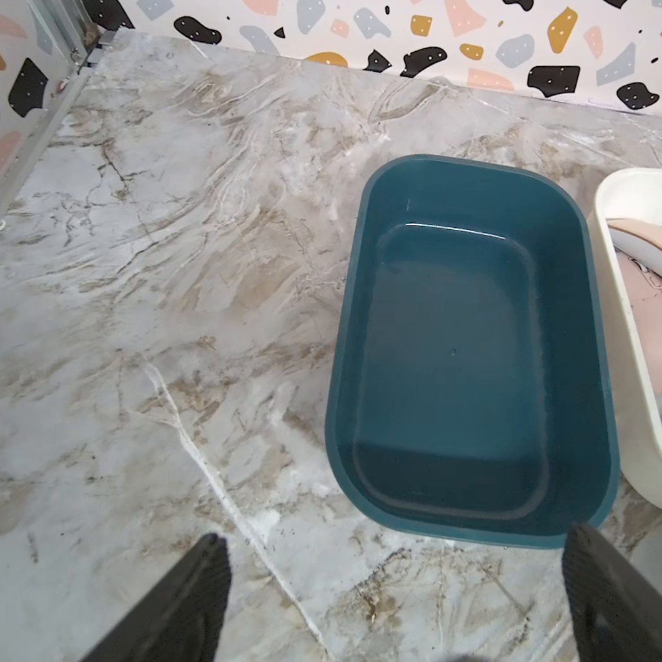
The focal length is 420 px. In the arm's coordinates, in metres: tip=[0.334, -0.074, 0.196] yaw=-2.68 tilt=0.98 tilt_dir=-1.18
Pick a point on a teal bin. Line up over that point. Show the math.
Teal bin: at (473, 431)
Going straight down, the gripper lands at: (356, 558)
Gap right in the picture ≈ 0.078 m
Gap up in the picture ≈ 0.072 m
Picture right, in the arm's axes = (cos(yaw), sin(yaw)) = (cos(-2.68), sin(-2.68)) = (-0.895, -0.445)
Picture up, in the arm's axes = (-sin(yaw), cos(yaw)) = (0.445, -0.895)
Move = gap right × picture right + gap up × picture up = 0.078 × (-0.895, -0.445) + 0.072 × (0.445, -0.895) = (-0.038, -0.099) m
Goal = tip + move = (0.334, -0.074) + (-0.038, -0.099) = (0.296, -0.173) m
Distance to move = √((-0.038)² + (-0.099)²) = 0.106 m
Lined up before moving (within 0.02 m)? 0.106 ≥ 0.02, so no
